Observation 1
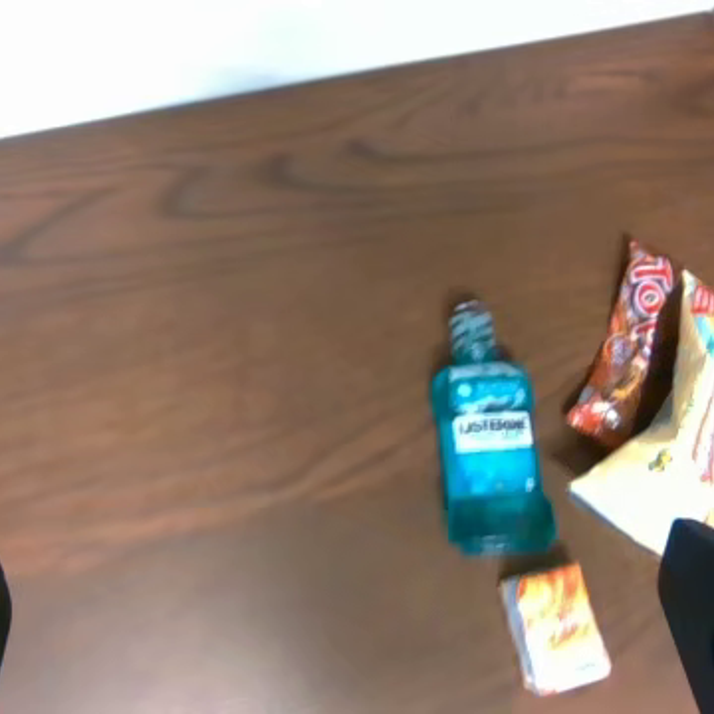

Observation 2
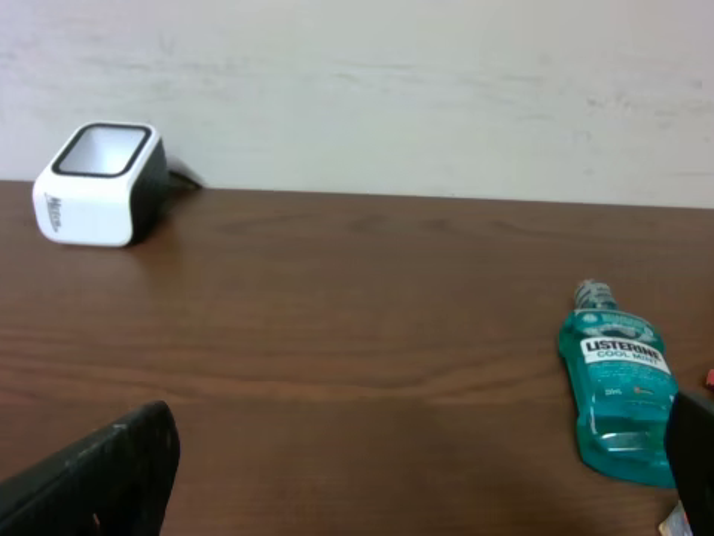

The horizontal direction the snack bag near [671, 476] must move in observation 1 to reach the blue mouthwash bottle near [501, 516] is left.
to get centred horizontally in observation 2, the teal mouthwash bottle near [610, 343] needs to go left.
